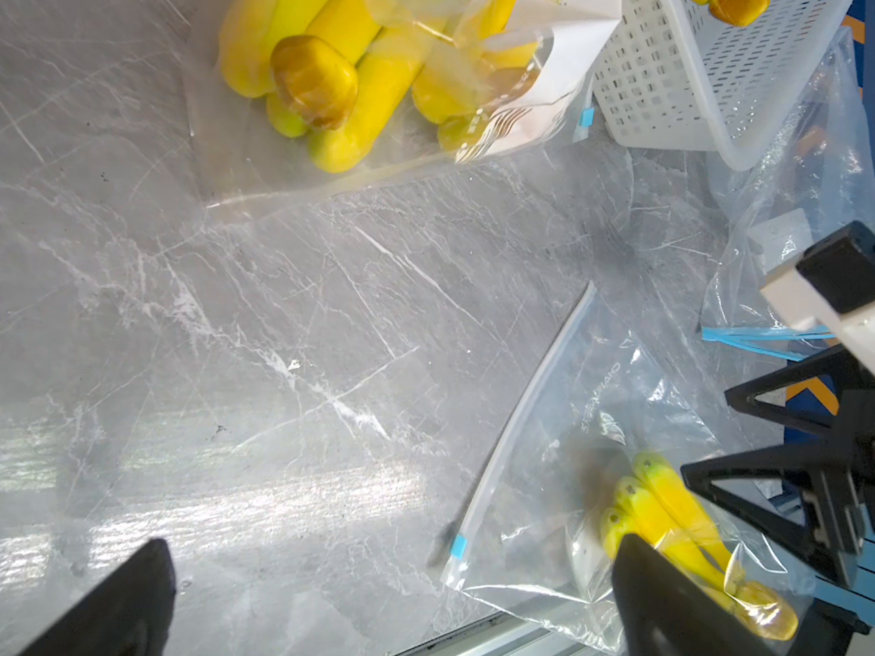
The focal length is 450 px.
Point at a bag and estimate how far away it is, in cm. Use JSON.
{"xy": [453, 9], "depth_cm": 18.1}
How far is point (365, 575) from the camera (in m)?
0.307
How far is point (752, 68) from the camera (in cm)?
43.5
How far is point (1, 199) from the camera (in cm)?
20.7
